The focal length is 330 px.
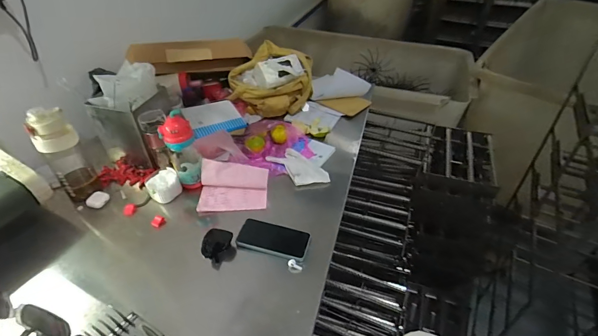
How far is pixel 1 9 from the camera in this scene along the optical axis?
789mm

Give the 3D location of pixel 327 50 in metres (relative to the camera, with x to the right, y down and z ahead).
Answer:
(0.167, -0.699, 1.965)

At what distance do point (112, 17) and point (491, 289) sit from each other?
5.851 feet

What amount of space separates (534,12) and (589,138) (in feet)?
4.120

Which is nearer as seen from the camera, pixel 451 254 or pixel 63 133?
pixel 63 133

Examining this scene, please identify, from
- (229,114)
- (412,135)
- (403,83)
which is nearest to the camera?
(229,114)

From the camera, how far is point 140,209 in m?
0.867

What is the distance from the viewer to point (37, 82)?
37.12 inches

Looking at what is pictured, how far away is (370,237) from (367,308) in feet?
0.815

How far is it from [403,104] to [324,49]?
26.47 inches

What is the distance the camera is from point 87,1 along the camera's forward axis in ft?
3.454

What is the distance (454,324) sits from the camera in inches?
54.22

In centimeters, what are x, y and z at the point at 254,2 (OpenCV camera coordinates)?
(-28.4, -105.4, 210.1)

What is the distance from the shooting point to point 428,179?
1.182m

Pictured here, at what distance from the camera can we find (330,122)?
3.693 ft

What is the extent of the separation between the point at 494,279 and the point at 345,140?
2.796ft

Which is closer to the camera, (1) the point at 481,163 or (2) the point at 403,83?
(1) the point at 481,163

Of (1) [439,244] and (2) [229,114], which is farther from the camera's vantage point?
(1) [439,244]

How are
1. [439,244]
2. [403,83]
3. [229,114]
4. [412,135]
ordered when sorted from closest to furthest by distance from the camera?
[229,114]
[412,135]
[439,244]
[403,83]

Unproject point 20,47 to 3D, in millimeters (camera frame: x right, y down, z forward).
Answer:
(-745, -323, 882)

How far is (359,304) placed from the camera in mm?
1197

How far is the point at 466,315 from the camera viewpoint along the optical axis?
4.532 feet

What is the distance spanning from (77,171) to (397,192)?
1.035 metres
